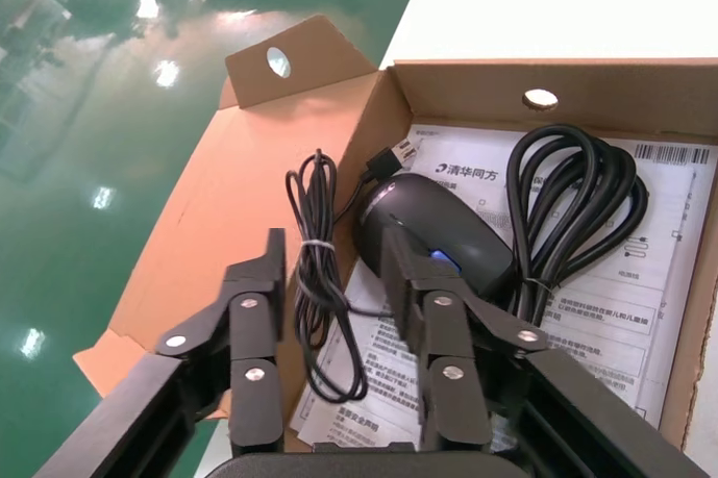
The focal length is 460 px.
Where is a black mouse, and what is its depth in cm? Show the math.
Position in the image: (409, 202)
Opposite edges: (356, 216), (508, 248)
Size in the image = sqrt((508 - 356)^2 + (248 - 216)^2) = 155 px
Physical size ≈ 8.5 cm
Distance = focal length * physical size / size in the image = 460 * 8.5 / 155 = 25.2 cm
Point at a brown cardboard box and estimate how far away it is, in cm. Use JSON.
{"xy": [344, 107], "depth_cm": 31.6}
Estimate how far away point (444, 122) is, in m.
0.322
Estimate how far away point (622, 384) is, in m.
0.214
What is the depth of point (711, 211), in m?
0.219
